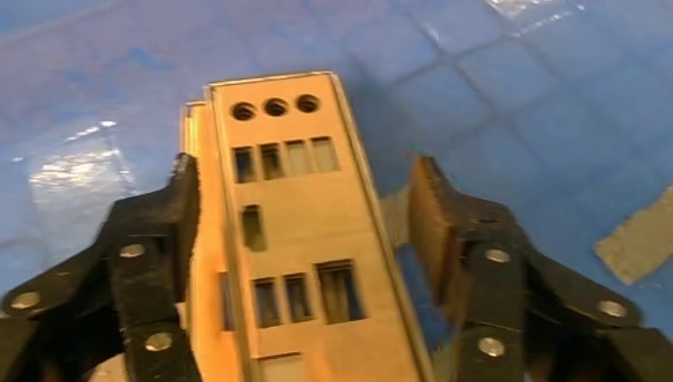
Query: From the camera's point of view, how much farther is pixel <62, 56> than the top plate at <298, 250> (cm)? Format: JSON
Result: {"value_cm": 6}
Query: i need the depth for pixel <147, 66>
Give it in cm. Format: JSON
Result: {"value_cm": 22}
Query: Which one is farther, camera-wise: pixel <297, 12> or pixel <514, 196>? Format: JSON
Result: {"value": "pixel <297, 12>"}
